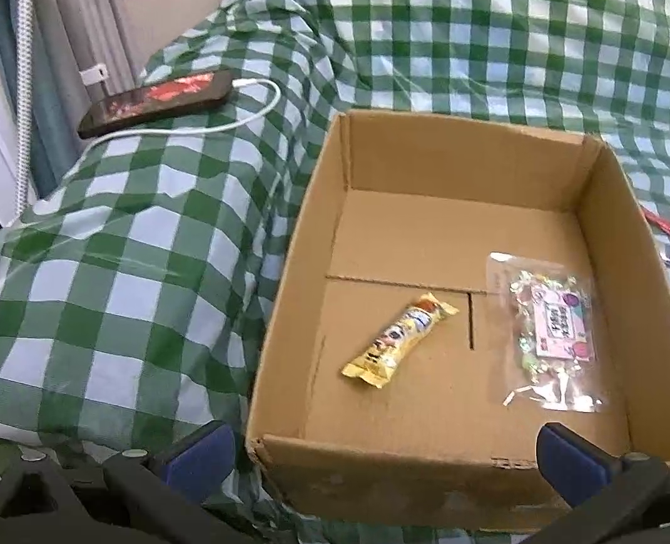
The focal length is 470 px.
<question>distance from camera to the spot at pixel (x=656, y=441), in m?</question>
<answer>0.257</answer>
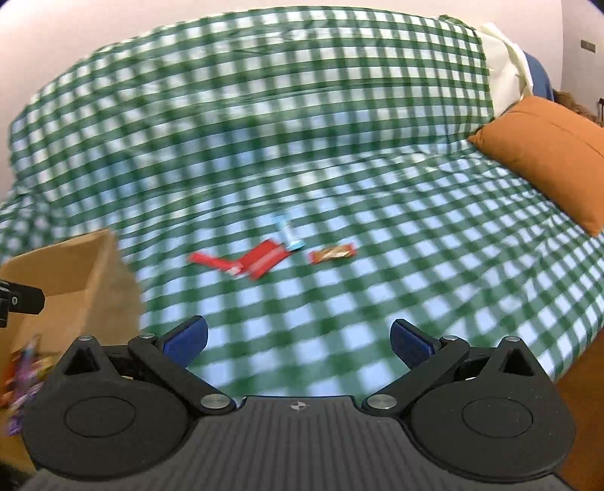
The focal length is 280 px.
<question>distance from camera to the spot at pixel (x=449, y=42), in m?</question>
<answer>0.579</answer>
